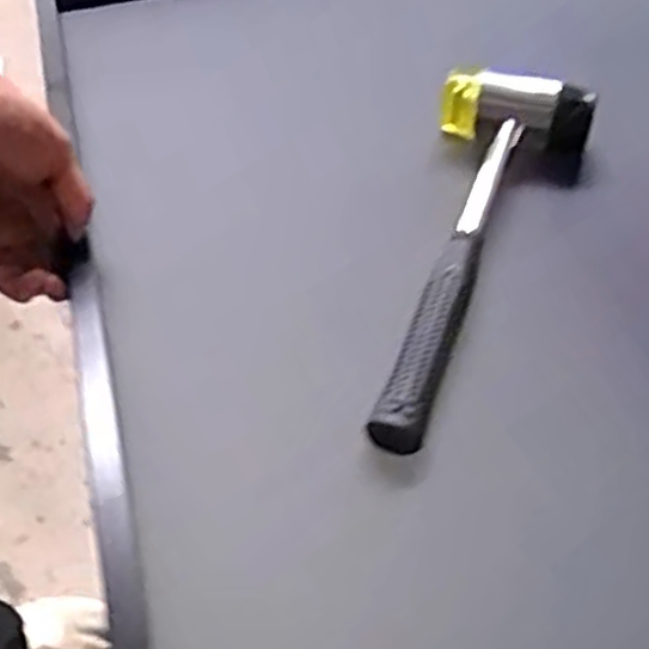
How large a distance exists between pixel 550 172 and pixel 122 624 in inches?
15.72

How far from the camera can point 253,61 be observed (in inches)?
56.51

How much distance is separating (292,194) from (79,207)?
80.2 centimetres

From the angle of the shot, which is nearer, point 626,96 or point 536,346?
point 536,346

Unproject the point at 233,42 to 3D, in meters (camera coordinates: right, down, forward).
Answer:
(-0.148, -0.455, 1.484)

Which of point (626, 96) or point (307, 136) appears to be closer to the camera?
point (626, 96)

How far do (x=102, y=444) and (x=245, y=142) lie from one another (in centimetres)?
102.2

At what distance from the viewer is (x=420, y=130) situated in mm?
1229

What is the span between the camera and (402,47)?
128.0 cm

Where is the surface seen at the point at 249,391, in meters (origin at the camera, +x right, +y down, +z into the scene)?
(-0.099, 0.089, 1.177)

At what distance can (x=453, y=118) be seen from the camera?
2.056 ft

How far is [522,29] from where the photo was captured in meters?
1.11

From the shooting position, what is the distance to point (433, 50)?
1235mm

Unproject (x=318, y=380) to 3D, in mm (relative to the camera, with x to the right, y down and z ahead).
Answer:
(-8, 69, 1097)

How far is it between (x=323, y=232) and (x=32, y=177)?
2.503ft

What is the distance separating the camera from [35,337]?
62.78 inches

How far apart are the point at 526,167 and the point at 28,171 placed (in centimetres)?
31.5

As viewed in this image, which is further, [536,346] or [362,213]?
[362,213]

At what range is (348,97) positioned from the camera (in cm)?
133.8

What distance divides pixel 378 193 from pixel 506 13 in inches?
10.78

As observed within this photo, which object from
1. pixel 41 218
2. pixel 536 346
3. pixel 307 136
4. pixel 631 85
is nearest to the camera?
pixel 41 218

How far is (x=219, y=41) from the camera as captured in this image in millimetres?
1494

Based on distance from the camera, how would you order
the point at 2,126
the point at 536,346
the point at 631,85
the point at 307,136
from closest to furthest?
the point at 2,126
the point at 536,346
the point at 631,85
the point at 307,136
